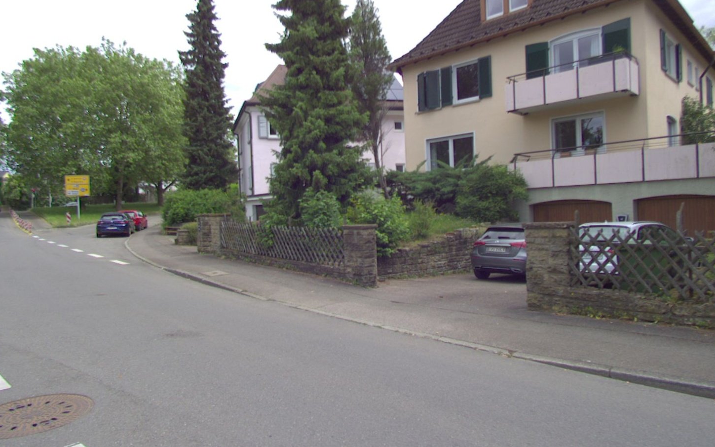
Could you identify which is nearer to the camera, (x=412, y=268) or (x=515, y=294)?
(x=515, y=294)

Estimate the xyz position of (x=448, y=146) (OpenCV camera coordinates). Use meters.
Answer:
(3.82, -3.13, 20.62)

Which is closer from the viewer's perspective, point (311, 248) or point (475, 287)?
point (475, 287)

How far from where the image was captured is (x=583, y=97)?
16.2 metres

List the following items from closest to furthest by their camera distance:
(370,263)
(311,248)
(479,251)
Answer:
(370,263), (311,248), (479,251)

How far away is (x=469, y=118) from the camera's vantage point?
19802 mm

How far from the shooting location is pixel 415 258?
12687 millimetres

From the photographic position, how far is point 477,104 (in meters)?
19.5

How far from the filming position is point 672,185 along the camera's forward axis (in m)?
14.0

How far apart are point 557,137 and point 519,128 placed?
1352mm

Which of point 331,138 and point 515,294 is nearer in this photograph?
point 515,294

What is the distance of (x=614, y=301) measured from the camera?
661cm

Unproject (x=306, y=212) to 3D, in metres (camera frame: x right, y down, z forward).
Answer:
(-1.37, -0.28, 13.16)

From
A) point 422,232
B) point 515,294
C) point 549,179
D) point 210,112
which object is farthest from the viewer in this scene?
point 210,112

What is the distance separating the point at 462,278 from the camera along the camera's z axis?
12.6 metres

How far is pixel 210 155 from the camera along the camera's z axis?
32287 mm

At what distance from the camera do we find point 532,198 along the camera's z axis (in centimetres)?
1665

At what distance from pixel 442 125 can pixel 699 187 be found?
9598 millimetres

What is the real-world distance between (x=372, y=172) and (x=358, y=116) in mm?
1659

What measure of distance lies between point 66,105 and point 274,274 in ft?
170

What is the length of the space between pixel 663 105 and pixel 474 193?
7287 mm

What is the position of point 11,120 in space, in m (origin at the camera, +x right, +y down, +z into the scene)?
(-43.05, -12.46, 59.77)

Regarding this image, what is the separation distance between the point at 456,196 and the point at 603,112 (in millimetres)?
5466
